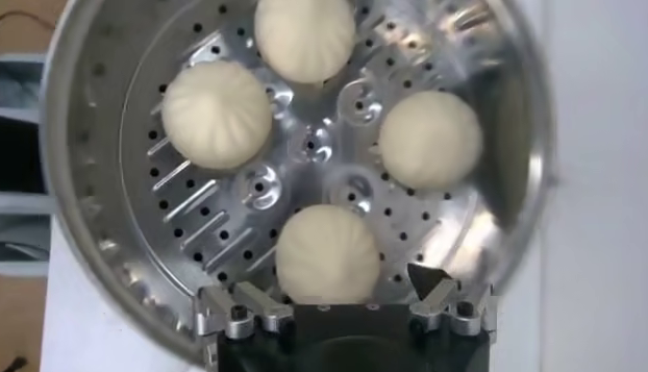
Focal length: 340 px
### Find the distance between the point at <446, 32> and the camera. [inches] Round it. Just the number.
10

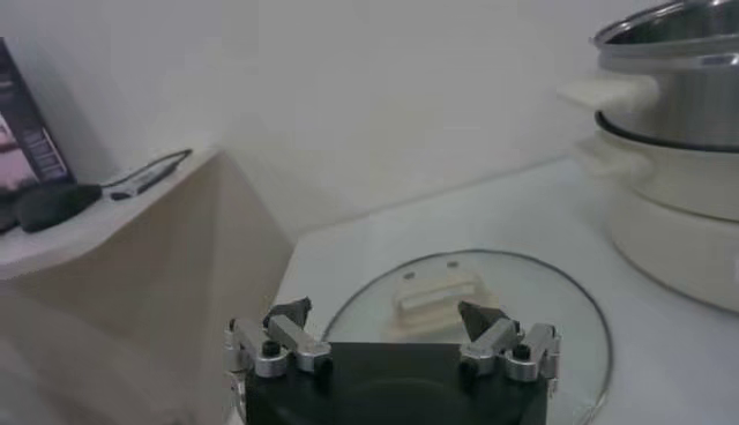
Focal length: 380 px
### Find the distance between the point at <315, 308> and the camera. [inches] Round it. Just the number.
19

